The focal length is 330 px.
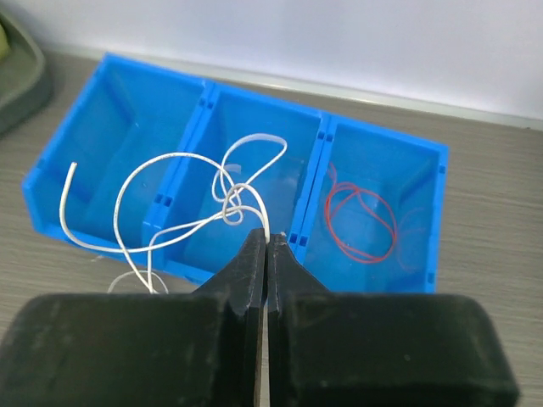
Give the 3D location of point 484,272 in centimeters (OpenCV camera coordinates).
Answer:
(30.1, 9.9, 46.9)

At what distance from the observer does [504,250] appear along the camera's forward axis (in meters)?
0.484

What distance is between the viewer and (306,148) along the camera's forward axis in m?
0.474

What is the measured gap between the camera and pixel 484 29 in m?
0.454

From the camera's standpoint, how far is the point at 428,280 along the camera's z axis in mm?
351

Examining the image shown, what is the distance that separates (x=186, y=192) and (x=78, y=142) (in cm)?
15.2

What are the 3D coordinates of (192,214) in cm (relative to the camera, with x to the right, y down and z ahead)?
(-10.7, 1.5, 43.9)

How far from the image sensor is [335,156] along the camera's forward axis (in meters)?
0.473

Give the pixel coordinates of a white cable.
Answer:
[170,162]

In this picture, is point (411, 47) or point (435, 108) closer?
point (411, 47)

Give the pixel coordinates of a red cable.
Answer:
(361, 222)

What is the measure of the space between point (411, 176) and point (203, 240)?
0.303m

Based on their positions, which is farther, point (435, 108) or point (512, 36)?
point (435, 108)

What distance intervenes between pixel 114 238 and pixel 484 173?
1.870 ft

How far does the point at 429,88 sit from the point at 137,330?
0.637 m

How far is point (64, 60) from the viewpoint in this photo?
21.97 inches

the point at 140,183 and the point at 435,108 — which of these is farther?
the point at 435,108

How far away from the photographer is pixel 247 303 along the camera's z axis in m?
0.072

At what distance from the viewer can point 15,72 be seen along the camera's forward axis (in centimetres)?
53.0
